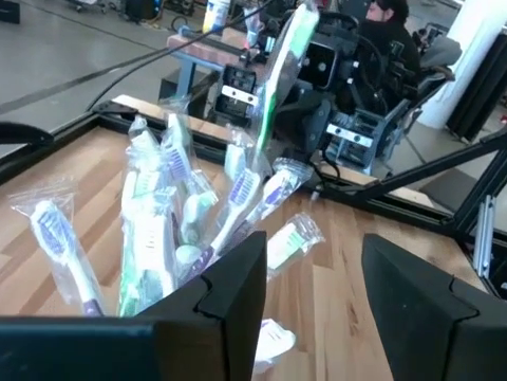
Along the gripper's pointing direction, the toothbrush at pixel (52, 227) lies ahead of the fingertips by 5.5cm.
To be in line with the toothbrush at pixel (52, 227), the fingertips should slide 12.5cm to the left.
